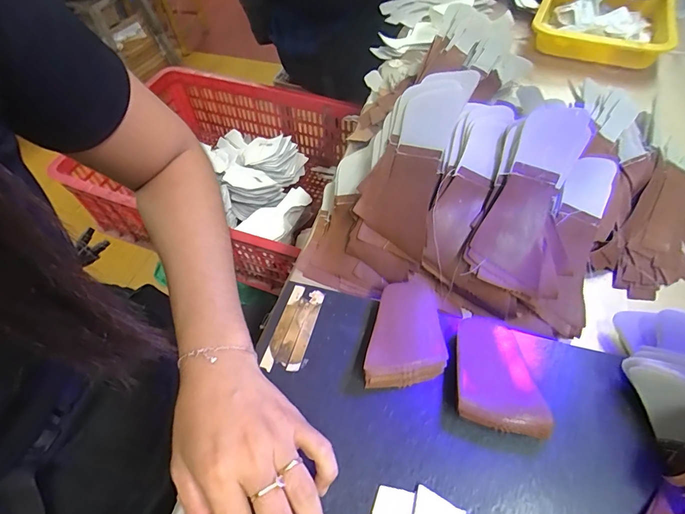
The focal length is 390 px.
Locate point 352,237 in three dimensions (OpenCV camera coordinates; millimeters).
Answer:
(10, -19, 384)

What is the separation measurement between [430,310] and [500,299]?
0.070 m

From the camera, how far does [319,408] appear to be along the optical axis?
301 mm

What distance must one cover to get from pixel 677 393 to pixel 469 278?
15.8cm

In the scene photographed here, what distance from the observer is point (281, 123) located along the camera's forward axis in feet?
3.194

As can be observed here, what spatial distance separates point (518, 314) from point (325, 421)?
0.194 meters

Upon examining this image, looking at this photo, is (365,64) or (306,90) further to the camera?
(306,90)

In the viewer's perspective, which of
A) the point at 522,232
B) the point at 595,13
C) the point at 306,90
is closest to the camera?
the point at 522,232

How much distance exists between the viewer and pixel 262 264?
73.6 centimetres

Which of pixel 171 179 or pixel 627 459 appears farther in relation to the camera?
pixel 171 179

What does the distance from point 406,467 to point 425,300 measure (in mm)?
128

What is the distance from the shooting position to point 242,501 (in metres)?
0.226

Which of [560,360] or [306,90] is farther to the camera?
[306,90]

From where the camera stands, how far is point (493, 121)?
345 mm

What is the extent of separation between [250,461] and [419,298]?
180 mm

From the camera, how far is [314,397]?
0.306m

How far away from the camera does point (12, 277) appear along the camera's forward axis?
6.40 inches

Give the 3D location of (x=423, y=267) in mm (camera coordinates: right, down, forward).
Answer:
(76, 10, 365)

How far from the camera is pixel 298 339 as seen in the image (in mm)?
332

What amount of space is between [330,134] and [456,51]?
47.8cm

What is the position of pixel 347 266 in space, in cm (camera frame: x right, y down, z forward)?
(0.5, 1.0, 38.9)

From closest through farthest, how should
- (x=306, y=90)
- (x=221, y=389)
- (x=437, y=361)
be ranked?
(x=221, y=389), (x=437, y=361), (x=306, y=90)

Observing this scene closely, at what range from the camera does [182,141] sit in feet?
1.095
